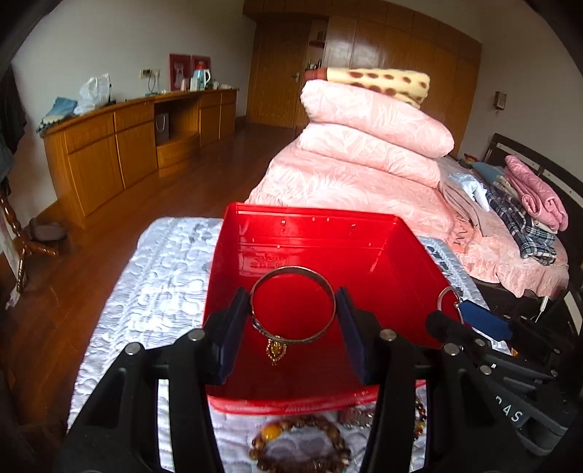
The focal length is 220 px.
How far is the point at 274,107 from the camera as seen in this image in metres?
3.335

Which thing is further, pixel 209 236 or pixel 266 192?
pixel 266 192

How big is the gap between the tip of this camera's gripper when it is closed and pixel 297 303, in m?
0.109

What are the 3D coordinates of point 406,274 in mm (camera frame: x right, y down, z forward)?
(158, 50, 282)

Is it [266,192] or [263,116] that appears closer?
[266,192]

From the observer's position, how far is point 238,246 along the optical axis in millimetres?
298

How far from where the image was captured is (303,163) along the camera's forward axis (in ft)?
2.494

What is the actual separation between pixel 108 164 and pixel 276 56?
324.6cm

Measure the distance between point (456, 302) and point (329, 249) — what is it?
0.193 meters

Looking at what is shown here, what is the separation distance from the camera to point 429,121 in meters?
0.681

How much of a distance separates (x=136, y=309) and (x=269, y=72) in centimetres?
401.8

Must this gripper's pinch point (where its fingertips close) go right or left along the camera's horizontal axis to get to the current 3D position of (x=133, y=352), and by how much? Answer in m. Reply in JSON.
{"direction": "left", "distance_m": 0.057}

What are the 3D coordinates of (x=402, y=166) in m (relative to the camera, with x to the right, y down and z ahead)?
(0.439, -0.290, 0.789)

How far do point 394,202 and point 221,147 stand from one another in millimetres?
2167

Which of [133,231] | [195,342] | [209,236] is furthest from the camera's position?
[133,231]

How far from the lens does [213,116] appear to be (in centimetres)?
200.2

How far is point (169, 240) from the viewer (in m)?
0.295

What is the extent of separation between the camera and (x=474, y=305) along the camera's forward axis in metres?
0.131

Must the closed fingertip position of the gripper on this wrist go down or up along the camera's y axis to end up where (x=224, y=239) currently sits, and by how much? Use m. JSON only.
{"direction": "up", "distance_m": 0.035}

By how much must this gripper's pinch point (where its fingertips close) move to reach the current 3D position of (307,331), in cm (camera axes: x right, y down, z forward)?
(1.5, 5.8, 8.0)

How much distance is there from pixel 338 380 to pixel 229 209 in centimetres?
22.2

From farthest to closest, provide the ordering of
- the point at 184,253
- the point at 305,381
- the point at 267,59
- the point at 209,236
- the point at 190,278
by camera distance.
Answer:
the point at 267,59, the point at 209,236, the point at 184,253, the point at 190,278, the point at 305,381

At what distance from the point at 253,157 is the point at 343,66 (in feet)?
6.314

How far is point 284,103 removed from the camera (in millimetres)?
3251

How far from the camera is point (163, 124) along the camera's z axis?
138.6cm

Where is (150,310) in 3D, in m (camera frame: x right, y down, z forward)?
(-0.158, 0.079, 0.203)

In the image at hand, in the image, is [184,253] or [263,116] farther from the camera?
[263,116]
